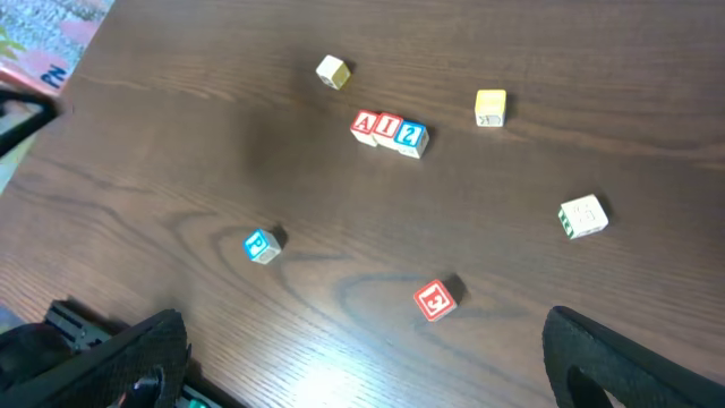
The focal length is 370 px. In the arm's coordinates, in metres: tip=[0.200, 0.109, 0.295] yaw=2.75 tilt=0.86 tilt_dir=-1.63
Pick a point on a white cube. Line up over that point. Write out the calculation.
White cube: pixel (582, 217)
Where the gripper would land: (470, 342)
Gap right in the picture ≈ 0.115 m
Gap up in the picture ≈ 0.109 m
Picture right, in the arm's axes = (cos(yaw), sin(yaw)) = (cos(2.75), sin(2.75)) = (-0.924, 0.382)
Picture up, in the arm's axes = (-sin(yaw), cos(yaw)) = (-0.382, -0.924)
Move = gap right × picture right + gap up × picture up = 0.115 × (-0.924, 0.382) + 0.109 × (-0.382, -0.924) = (-0.148, -0.057) m
New position = tip + move = (0.200, 0.109) + (-0.148, -0.057) = (0.052, 0.052) m
Distance to move = √((-0.148)² + (-0.057)²) = 0.159 m
Already lined up (within 0.02 m)? 0.159 ≥ 0.02, so no
